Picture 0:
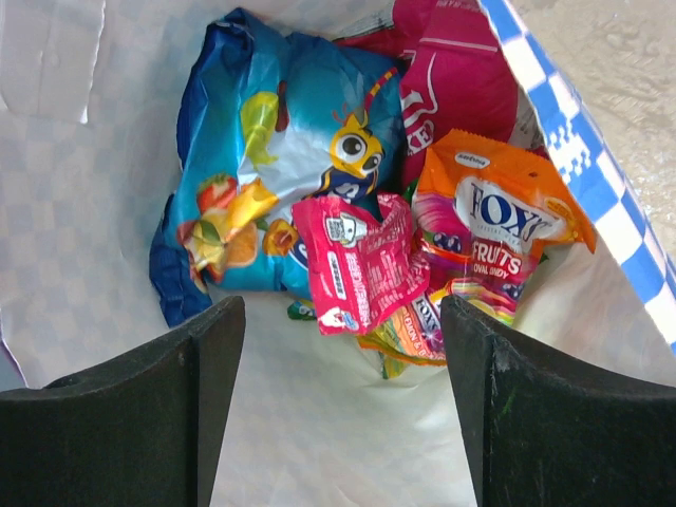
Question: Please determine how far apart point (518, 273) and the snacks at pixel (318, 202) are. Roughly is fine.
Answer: 13 centimetres

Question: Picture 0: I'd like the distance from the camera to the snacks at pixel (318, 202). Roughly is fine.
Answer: 23 centimetres

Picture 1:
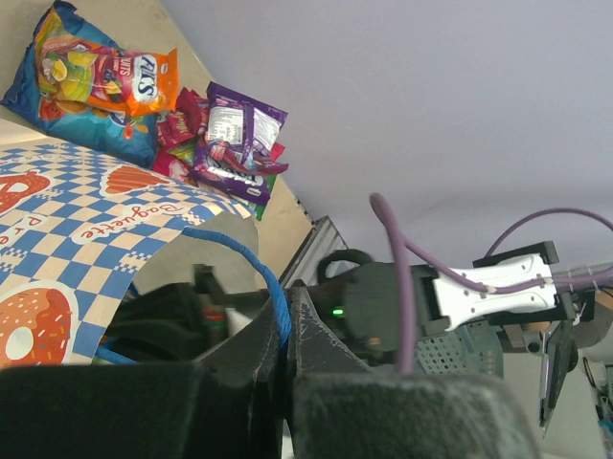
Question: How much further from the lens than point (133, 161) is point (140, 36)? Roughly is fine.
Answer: 11 centimetres

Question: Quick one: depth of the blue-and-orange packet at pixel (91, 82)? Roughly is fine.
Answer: 43 centimetres

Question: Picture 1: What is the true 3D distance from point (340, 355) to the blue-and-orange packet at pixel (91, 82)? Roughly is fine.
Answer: 49 centimetres

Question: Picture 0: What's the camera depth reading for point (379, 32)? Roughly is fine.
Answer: 26 centimetres

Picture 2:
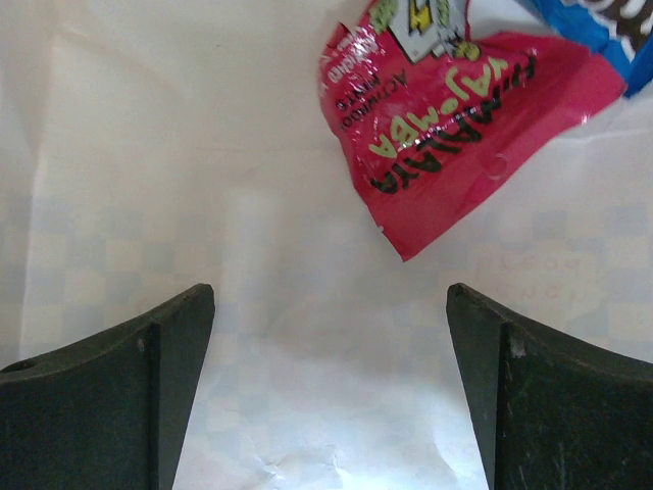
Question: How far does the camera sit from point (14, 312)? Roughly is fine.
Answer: 18 centimetres

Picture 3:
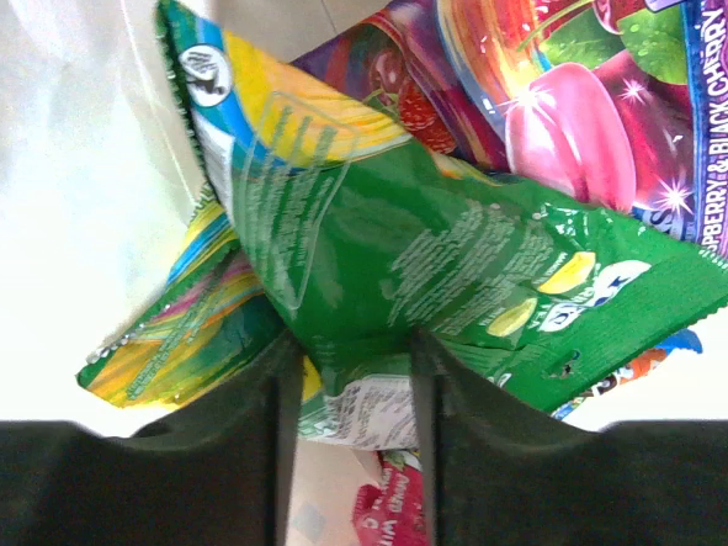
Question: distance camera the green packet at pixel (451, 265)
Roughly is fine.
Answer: 12 centimetres

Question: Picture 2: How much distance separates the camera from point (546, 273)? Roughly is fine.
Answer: 18 centimetres

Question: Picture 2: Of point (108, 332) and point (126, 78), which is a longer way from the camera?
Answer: Point (126, 78)

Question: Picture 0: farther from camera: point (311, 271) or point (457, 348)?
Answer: Point (311, 271)

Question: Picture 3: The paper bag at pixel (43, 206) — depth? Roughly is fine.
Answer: 14 centimetres

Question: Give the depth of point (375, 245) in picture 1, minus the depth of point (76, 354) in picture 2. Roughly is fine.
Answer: 79 centimetres

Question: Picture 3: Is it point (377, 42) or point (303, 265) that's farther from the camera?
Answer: Point (377, 42)

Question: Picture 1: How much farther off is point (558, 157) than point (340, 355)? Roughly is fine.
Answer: 53 centimetres

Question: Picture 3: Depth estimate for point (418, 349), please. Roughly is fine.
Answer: 12 centimetres

